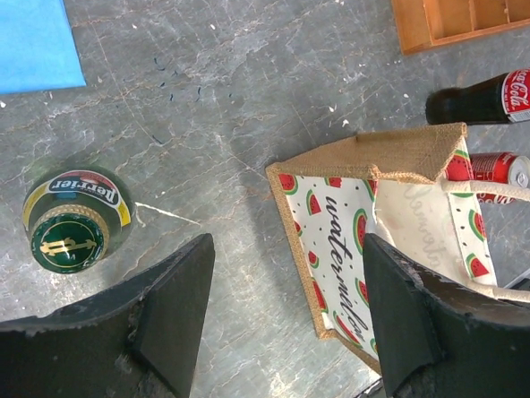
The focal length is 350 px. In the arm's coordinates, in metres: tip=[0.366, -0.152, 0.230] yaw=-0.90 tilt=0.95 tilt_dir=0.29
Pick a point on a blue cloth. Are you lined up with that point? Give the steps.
Blue cloth: pixel (38, 56)
Where the gripper would land if lowered straight down: (185, 209)
Gap right in the image: about -0.114 m
Gap up in the image: about 0.125 m
Image right, in the arm's axes = (cos(yaw), sin(yaw)) = (cos(-0.90), sin(-0.90)) = (0.622, -0.783)
Image up, in the arm's axes = (-sin(yaw), cos(yaw)) = (0.783, 0.622)
Move = gap right * image right + gap up * image up = -0.114 * (0.622, -0.783) + 0.125 * (0.783, 0.622) = (0.027, 0.167) m
Goal = tip + move = (0.366, -0.152) + (0.027, 0.167) = (0.393, 0.015) m
Length of the move = sqrt(0.027^2 + 0.167^2) = 0.169 m
Lined up (within 0.02 m)? 0.169 >= 0.02, so no
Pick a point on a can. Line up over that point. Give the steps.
Can: pixel (506, 168)
Where the gripper would land if lowered straight down: (185, 209)
Gap right in the image: about 0.345 m
Gap up in the image: about 0.043 m
Image right, in the arm's axes = (cos(yaw), sin(yaw)) = (cos(-0.90), sin(-0.90)) = (0.622, -0.783)
Image up, in the arm's axes = (-sin(yaw), cos(yaw)) = (0.783, 0.622)
Move = gap right * image right + gap up * image up = 0.345 * (0.622, -0.783) + 0.043 * (0.783, 0.622) = (0.248, -0.243) m
Goal = tip + move = (0.366, -0.152) + (0.248, -0.243) = (0.614, -0.395) m
Length of the move = sqrt(0.248^2 + (-0.243)^2) = 0.347 m
Lined up before moving (within 0.02 m)? 0.347 >= 0.02, so no
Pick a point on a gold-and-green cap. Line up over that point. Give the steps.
Gold-and-green cap: pixel (70, 235)
Where the gripper would land if lowered straight down: (185, 209)
Gap right in the image: about -0.082 m
Gap up in the image: about 0.003 m
Image right, in the arm's axes = (cos(yaw), sin(yaw)) = (cos(-0.90), sin(-0.90)) = (0.622, -0.783)
Image up, in the arm's axes = (-sin(yaw), cos(yaw)) = (0.783, 0.622)
Move = gap right * image right + gap up * image up = -0.082 * (0.622, -0.783) + 0.003 * (0.783, 0.622) = (-0.049, 0.066) m
Goal = tip + move = (0.366, -0.152) + (-0.049, 0.066) = (0.317, -0.086) m
Length of the move = sqrt((-0.049)^2 + 0.066^2) = 0.082 m
Lined up before moving (within 0.02 m)? 0.082 >= 0.02, so no
